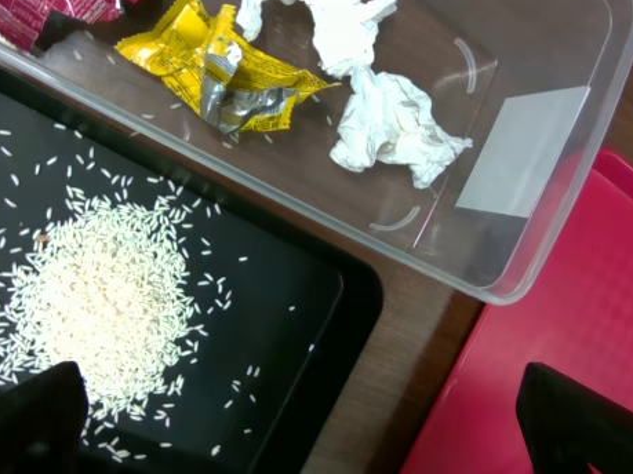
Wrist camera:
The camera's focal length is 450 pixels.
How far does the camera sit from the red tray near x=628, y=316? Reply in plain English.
Looks like 375 mm.

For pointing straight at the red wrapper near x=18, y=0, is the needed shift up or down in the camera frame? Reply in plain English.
Looks like up.

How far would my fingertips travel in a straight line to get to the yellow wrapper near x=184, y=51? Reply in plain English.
211 mm in a straight line.

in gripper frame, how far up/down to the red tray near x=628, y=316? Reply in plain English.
Go 161 mm down.

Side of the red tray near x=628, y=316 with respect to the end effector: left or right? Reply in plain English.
Right, I think.

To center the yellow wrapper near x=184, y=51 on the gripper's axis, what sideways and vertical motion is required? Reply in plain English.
You'd move 67 mm left and 51 mm up.

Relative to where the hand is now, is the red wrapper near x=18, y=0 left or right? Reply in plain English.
Left for the red wrapper near x=18, y=0.

